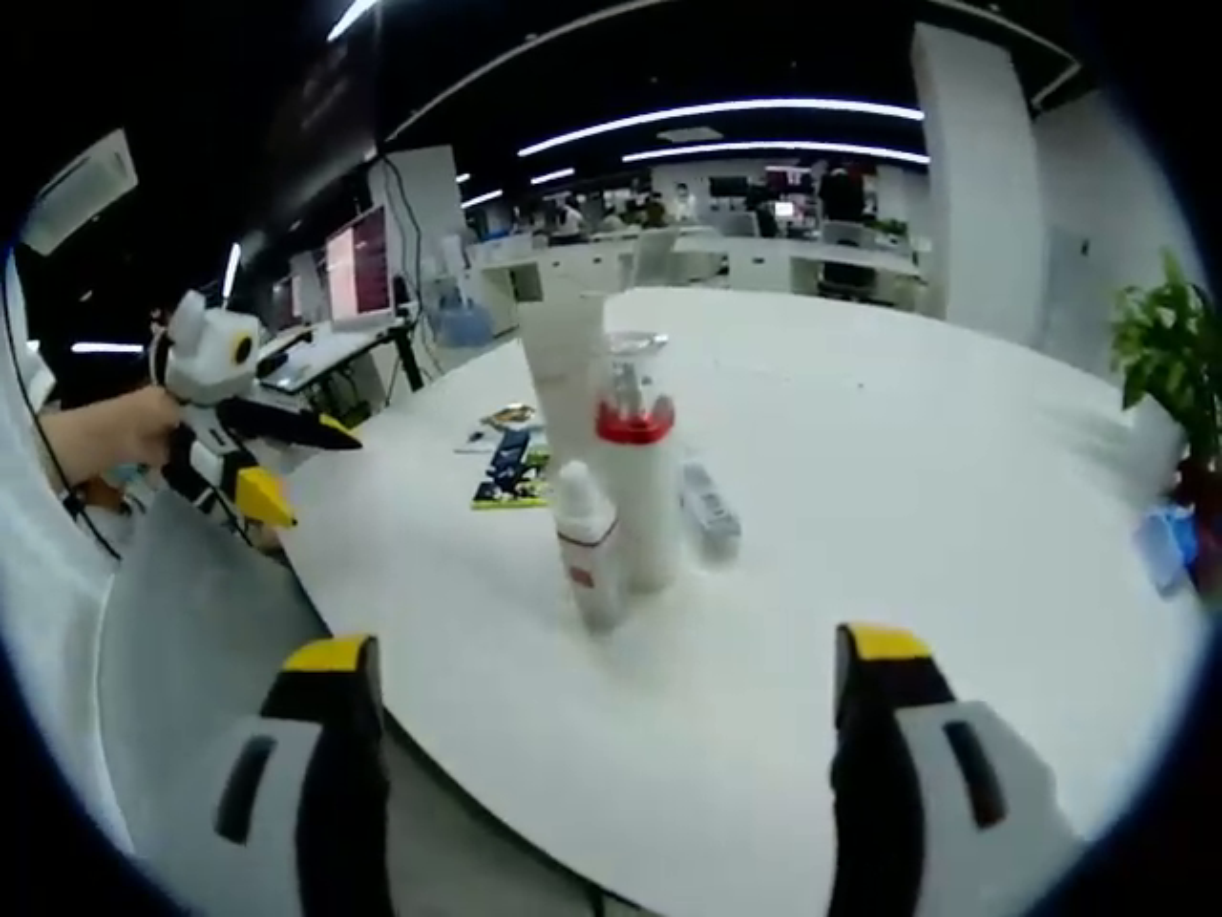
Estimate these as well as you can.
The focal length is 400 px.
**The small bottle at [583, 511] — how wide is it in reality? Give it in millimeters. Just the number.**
29

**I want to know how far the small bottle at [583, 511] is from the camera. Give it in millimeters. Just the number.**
195

